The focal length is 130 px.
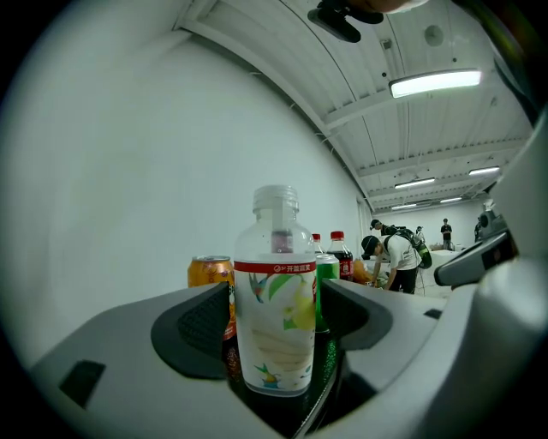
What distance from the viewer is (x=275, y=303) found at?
0.255 ft

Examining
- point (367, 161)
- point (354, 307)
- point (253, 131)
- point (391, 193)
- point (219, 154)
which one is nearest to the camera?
point (354, 307)

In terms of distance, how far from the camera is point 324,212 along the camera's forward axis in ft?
4.540

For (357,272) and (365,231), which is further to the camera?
(365,231)

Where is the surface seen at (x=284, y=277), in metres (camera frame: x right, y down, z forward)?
(0.007, 0.040, 0.081)

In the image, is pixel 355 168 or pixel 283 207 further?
pixel 355 168

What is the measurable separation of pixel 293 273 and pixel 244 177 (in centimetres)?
69.1

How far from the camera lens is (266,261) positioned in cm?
8.4

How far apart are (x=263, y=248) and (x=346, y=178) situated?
9.654 ft

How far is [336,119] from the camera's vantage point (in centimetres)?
129.7

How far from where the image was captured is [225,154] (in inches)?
24.62

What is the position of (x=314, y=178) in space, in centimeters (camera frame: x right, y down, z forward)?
(43.7, -41.6, 132.9)

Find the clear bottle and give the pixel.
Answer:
(276, 291)

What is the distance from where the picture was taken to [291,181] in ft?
3.334

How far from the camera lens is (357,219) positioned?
2771 millimetres

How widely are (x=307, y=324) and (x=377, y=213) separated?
255.12 inches

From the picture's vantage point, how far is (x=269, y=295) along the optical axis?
7.8cm

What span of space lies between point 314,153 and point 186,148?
4.567 ft
